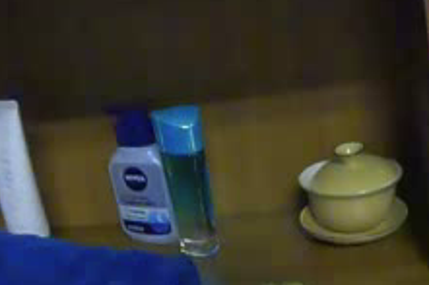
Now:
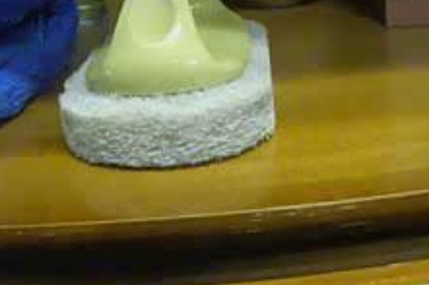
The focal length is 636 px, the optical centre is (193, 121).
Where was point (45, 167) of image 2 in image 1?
out of view
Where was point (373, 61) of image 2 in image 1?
out of view
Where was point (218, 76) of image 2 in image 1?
out of view
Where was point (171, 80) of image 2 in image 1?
out of view
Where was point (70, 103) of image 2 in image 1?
out of view
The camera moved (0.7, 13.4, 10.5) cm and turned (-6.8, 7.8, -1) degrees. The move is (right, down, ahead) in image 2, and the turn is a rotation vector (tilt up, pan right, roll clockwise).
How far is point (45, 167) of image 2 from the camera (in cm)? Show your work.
In image 1: out of view, so can't triangulate
Depth by eye ≈ 20.1 cm
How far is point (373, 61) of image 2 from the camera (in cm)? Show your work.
In image 1: out of view, so can't triangulate
Depth by eye ≈ 27.4 cm
